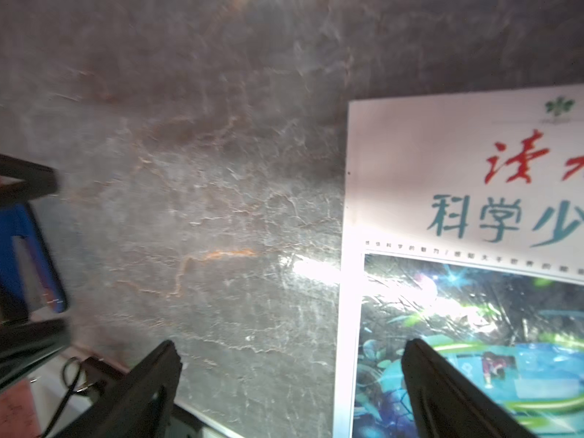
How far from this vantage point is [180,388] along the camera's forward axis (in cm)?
28.3

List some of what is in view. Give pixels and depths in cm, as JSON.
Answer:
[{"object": "magazine", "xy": [473, 189], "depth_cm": 13.3}]

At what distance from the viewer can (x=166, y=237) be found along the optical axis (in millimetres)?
239

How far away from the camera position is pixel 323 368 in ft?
0.66

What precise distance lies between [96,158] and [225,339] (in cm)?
22.0

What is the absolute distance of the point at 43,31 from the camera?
9.67 inches

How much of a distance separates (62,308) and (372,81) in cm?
46.0

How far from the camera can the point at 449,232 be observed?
5.58 inches

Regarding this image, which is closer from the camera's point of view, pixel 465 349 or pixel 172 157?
pixel 465 349

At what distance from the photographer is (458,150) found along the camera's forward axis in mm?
133

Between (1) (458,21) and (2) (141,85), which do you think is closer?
(1) (458,21)

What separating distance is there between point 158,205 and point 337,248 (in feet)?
0.57

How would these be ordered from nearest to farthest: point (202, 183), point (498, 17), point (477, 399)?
1. point (477, 399)
2. point (498, 17)
3. point (202, 183)

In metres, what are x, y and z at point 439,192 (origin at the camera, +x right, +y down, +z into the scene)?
(0.083, -0.014, 0.140)

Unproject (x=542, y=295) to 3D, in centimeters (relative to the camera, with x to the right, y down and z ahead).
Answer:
(13.2, 3.8, 13.2)

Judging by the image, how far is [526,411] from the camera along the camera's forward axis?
0.483 ft

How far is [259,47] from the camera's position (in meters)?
0.17

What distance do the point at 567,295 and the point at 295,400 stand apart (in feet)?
0.66
